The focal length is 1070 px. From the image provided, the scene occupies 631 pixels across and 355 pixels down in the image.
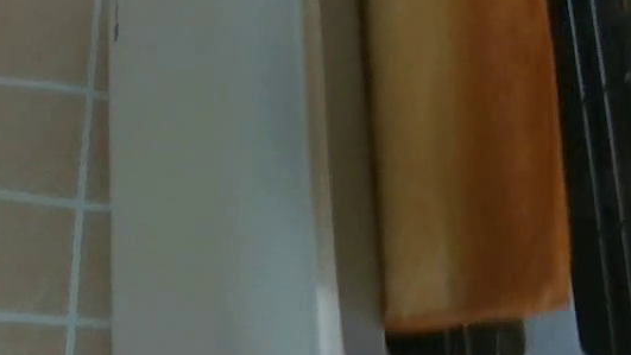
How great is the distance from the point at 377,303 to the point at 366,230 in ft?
0.04

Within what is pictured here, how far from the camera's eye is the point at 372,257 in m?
0.19

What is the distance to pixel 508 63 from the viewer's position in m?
0.17

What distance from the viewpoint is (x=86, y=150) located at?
36.6 cm

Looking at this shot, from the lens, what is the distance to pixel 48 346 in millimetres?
341

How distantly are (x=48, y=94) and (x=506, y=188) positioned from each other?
0.783 feet

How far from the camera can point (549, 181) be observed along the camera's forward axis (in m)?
0.16

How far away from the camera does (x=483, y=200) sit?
161mm

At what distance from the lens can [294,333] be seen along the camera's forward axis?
0.19 m

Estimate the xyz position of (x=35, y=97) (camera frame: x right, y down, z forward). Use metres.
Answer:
(-0.097, -0.028, 0.363)

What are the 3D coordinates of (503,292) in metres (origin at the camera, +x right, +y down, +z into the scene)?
(0.027, 0.017, 0.159)

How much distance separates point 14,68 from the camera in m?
0.36

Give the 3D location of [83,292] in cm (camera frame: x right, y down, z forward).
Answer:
(-7.7, 3.9, 35.2)

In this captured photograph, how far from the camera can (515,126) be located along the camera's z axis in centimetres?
16.3
